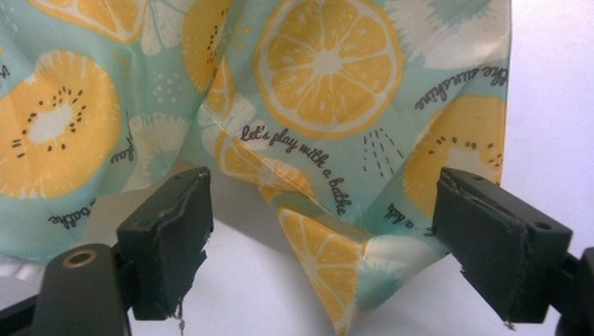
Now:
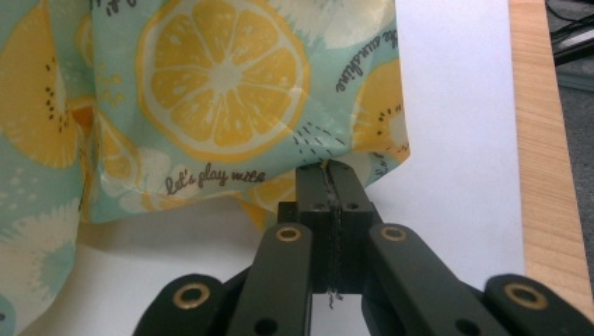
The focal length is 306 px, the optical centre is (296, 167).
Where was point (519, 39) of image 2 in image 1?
out of view
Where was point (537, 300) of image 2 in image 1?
on the gripper
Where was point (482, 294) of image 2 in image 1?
on the gripper
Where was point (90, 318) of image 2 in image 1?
[236, 259]
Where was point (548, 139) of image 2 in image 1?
out of view
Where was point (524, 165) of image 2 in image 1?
out of view
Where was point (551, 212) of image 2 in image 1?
out of view
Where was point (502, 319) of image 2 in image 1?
on the gripper
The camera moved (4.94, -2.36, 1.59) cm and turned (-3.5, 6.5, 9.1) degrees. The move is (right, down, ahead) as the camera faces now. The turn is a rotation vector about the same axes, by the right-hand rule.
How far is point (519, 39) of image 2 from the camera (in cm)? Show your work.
Match in image 1: out of view, so can't triangulate
Depth by eye ~ 23.6 cm
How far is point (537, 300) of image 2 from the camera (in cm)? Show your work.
Match in image 1: it moves with the camera, so can't triangulate
Depth by eye ~ 5.4 cm
